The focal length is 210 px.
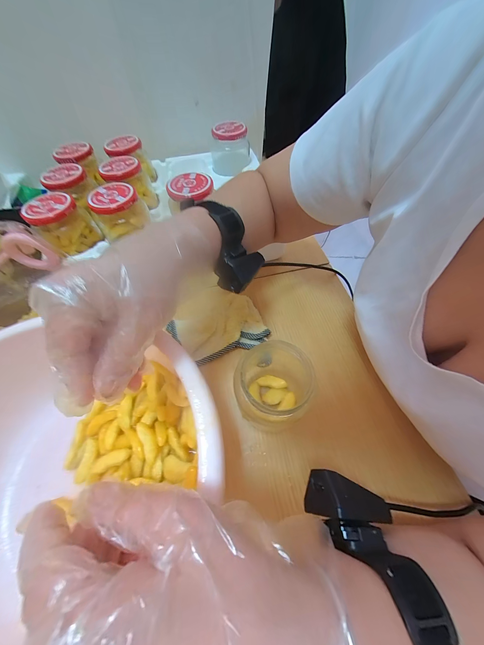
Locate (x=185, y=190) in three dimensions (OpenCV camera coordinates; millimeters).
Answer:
(-85, -197, 321)

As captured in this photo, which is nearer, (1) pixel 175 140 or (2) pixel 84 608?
(2) pixel 84 608

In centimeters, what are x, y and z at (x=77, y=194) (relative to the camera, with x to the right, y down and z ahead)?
(-28.6, -22.2, 37.1)

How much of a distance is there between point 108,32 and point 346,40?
2.408 ft

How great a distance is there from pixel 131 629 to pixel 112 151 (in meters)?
0.599

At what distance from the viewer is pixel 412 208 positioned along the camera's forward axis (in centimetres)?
17.7

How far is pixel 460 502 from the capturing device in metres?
0.237

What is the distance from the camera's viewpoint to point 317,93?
63.3cm

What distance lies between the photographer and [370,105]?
17.6 centimetres

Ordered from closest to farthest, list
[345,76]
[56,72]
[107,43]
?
[107,43] → [56,72] → [345,76]

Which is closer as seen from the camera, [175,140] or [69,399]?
[69,399]

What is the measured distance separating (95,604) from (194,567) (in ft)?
0.117

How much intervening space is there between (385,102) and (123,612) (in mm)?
328

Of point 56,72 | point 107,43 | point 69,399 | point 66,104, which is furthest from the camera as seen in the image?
point 66,104

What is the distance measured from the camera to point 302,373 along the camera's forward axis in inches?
12.40

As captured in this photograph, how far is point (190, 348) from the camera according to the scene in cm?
32.6

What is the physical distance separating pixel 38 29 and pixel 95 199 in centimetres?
21.5

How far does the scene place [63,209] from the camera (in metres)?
0.311

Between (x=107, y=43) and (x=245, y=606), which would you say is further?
(x=107, y=43)

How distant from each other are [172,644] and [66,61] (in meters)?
0.618

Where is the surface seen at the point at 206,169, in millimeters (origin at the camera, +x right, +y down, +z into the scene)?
(-84, -364, 509)

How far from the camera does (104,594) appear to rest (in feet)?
0.267

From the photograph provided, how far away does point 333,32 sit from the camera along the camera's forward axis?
0.557 meters
